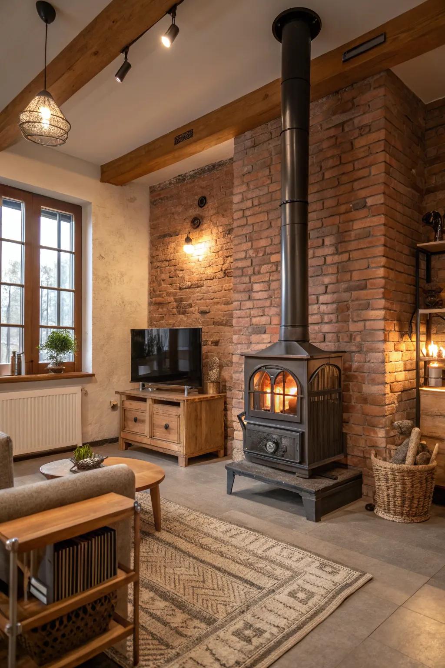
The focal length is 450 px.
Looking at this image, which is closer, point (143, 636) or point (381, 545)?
point (143, 636)

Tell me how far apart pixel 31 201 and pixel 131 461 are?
311 centimetres

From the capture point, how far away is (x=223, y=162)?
476 cm

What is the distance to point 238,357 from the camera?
4016 millimetres

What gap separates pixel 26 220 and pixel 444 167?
3.90 m

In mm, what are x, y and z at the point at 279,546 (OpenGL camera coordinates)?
(305, -1143, -2422)

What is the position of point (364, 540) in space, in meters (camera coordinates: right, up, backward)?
(0.80, -1.15, -2.52)

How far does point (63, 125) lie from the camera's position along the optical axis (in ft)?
8.89

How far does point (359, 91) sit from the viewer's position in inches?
127

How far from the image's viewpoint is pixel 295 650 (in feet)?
5.35

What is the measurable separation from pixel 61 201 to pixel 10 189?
55cm

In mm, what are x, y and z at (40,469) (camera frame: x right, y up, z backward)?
(-1075, -800, -2660)

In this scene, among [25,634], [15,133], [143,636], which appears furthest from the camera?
[15,133]

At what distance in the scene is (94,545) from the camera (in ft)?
4.63

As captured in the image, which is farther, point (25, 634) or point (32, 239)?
point (32, 239)

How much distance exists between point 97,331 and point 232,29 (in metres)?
3.20

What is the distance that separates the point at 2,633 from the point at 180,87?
11.8 feet

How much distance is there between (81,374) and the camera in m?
4.78

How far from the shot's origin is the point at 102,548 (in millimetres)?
1432

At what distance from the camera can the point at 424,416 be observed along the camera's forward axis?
326 cm

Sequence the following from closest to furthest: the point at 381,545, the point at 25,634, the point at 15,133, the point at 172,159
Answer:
the point at 25,634 → the point at 381,545 → the point at 15,133 → the point at 172,159

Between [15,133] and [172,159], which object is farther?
[172,159]

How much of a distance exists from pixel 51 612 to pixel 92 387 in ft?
12.4
